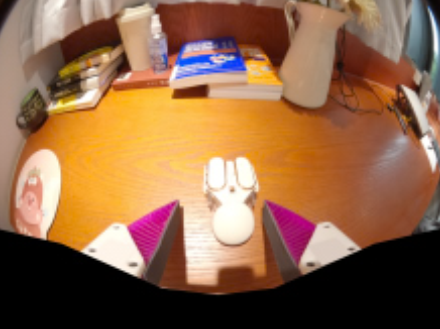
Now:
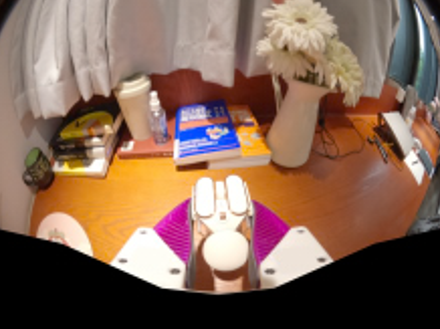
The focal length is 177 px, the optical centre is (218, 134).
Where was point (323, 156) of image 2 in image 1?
[342, 106]
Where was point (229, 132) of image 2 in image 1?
[235, 58]
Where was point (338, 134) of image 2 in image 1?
[357, 89]
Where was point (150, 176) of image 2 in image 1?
[142, 104]
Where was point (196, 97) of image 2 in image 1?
[204, 33]
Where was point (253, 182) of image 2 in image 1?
[261, 115]
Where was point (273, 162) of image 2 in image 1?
[285, 99]
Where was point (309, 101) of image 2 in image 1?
[325, 27]
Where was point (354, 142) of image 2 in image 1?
[374, 102]
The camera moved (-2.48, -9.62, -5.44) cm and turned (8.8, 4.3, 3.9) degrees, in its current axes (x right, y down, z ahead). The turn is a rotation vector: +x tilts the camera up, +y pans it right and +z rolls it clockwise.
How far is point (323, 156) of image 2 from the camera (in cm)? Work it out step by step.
In image 1: (342, 106)
Lens distortion: too large to triangulate
Estimated depth ≈ 44.2 cm
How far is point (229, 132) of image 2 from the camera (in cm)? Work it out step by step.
In image 1: (235, 58)
Lens distortion: too large to triangulate
Estimated depth ≈ 41.6 cm
